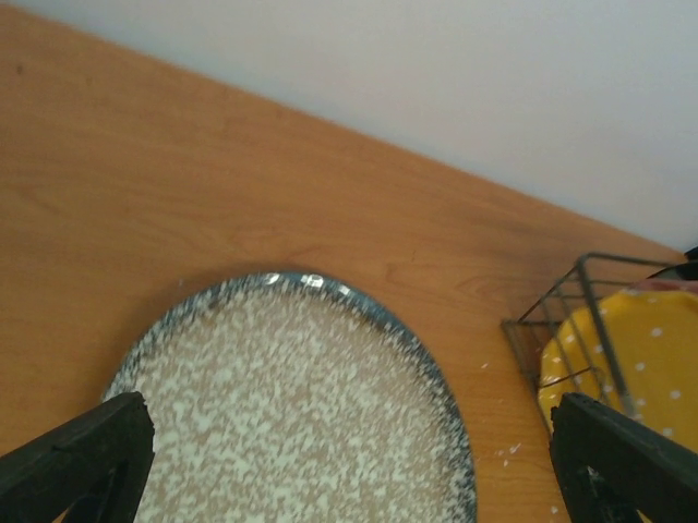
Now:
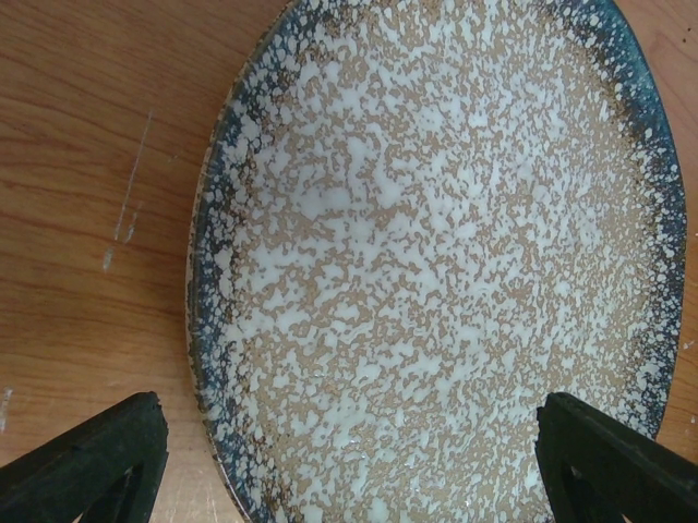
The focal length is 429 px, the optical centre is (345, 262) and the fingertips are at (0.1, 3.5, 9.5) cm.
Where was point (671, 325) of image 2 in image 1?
[461, 439]
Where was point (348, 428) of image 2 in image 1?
out of view
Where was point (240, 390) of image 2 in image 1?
out of view
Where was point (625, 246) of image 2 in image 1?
[404, 397]
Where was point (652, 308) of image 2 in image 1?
[444, 432]
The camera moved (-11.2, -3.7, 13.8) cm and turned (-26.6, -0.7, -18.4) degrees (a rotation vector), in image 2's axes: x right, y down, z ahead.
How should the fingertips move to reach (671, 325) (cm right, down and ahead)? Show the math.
Match in image 1: (461, 439)
Lens distortion: small
Without the rotation = (461, 439) rotated by (26.6, 0.7, 18.4) degrees = (430, 259)
Disparity in x = 430 − 671 = -241 px
Pixels from centre = 430 − 345 = 85 px
Depth = (focal length × move right − pixels from centre × move ahead) ÷ disparity = (429 × (-11.2) − 85 × 13.8) ÷ (-241) = (-4804.8 − 1173) ÷ (-241) = -5977.8 ÷ (-241) = 24.8 cm
Right of the camera ≈ 19.2 cm
Down from the camera ≈ 3.7 cm
Offset = (right, down, depth) − fingertips = (19.2, 3.7, 24.8) − (0.1, 3.5, 9.5) = (19.1, 0.2, 15.3) cm
Between the fingers? no
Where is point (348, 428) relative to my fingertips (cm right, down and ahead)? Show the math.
Match in image 1: out of view, so can't triangulate
Depth ≈ 14.8 cm
Right of the camera = (x − centre x) × depth ÷ focal length = (348 − 345) × 14.8 ÷ 429 = 0.1 cm
Down from the camera = (y − centre y) × depth ÷ focal length = (428 − 262) × 14.8 ÷ 429 = 5.7 cm
Offset = (right, down, depth) − fingertips = (0.1, 5.7, 14.8) − (0.1, 3.5, 9.5) = (0.0, 2.2, 5.3) cm
Between the fingers? no
